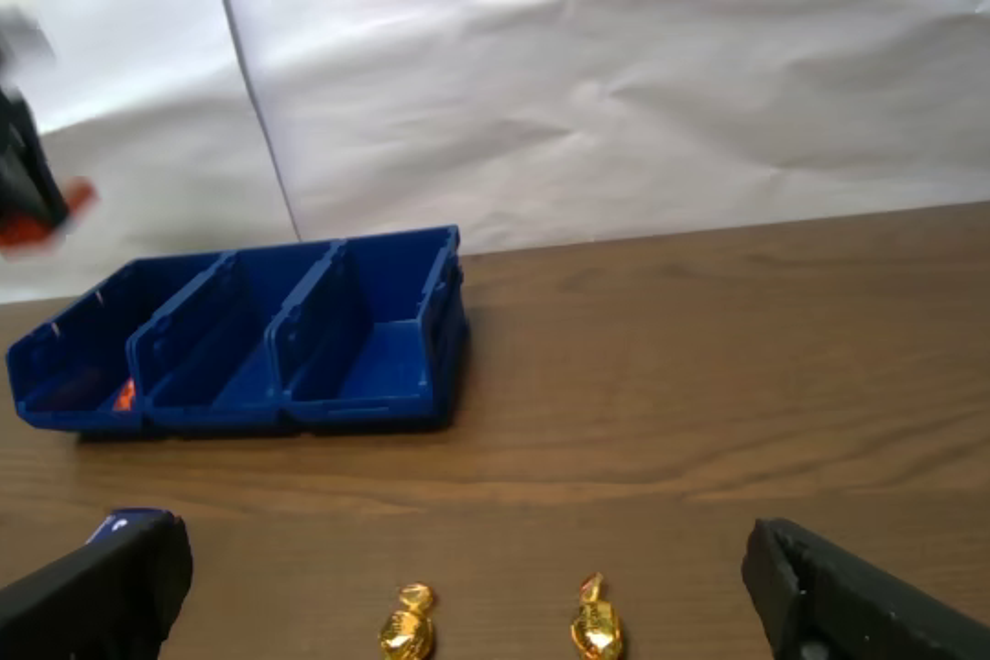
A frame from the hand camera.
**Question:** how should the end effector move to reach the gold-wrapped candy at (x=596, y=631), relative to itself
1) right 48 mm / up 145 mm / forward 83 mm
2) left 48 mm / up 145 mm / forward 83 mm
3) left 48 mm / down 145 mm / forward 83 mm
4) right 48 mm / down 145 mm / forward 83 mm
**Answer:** 4

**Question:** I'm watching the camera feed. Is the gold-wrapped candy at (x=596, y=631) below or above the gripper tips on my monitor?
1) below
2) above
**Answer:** 1

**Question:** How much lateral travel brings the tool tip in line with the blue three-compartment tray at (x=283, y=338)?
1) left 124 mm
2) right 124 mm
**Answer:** 1

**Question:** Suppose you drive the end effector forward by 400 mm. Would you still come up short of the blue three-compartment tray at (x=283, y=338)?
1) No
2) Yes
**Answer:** 1

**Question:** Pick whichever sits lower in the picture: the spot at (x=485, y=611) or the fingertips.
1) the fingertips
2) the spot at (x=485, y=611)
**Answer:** 2

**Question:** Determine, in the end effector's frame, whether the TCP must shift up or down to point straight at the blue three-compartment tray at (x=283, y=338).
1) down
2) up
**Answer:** 1

